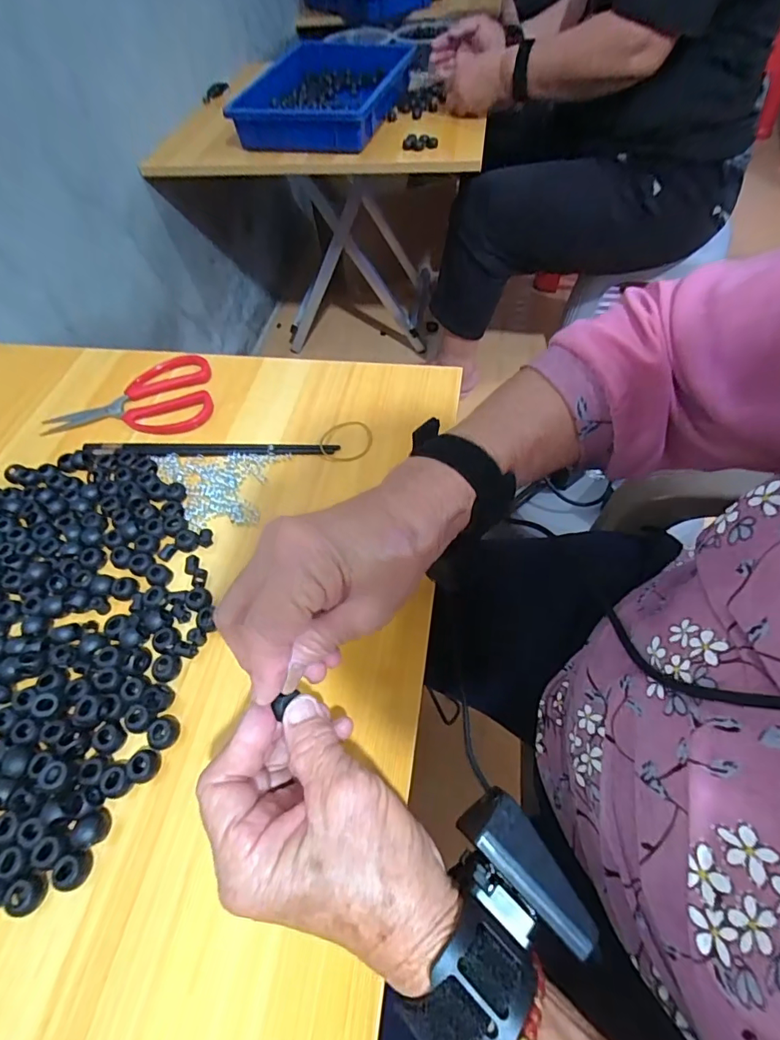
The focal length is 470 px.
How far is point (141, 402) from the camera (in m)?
0.459
